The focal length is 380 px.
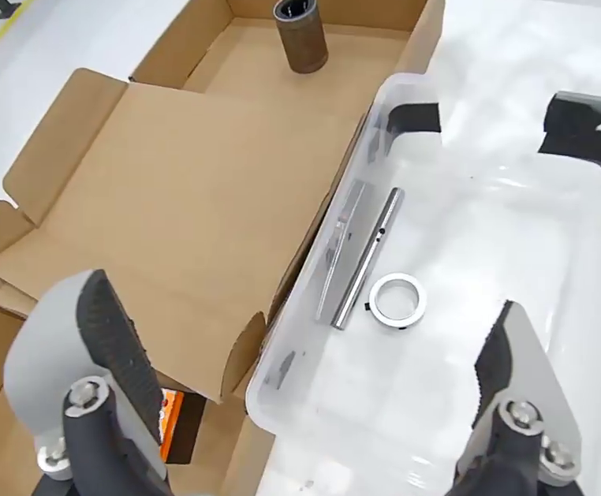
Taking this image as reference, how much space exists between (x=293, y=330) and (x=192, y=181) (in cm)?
19.3

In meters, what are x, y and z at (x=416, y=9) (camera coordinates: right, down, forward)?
(0.136, -0.280, 0.460)

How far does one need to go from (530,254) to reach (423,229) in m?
0.094

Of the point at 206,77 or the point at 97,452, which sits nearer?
the point at 97,452

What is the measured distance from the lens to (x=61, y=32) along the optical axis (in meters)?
1.995

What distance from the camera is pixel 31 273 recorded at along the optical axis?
0.352 m

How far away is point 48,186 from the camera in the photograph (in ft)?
1.370

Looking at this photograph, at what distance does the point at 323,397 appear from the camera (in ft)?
1.004

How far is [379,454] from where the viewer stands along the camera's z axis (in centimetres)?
27.8

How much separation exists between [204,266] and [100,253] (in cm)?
12.0

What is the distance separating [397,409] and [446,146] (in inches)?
10.48

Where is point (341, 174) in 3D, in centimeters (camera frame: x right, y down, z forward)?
(3.4, -6.2, 32.6)

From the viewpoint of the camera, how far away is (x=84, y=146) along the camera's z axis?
44.1 centimetres

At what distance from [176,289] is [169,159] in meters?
0.149

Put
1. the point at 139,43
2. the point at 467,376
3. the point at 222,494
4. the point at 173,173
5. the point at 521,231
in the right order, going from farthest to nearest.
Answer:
1. the point at 139,43
2. the point at 173,173
3. the point at 521,231
4. the point at 467,376
5. the point at 222,494

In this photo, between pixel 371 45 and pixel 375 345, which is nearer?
pixel 375 345

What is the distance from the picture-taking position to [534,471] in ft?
0.230

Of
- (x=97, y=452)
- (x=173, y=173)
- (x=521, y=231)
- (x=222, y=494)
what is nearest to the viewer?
(x=97, y=452)

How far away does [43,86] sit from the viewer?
181.7cm

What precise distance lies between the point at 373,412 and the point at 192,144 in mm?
313

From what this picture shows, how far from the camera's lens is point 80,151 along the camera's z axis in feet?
1.438

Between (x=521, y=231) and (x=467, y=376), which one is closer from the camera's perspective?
(x=467, y=376)

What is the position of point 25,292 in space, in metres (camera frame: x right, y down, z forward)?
(-0.252, 0.040, 0.334)
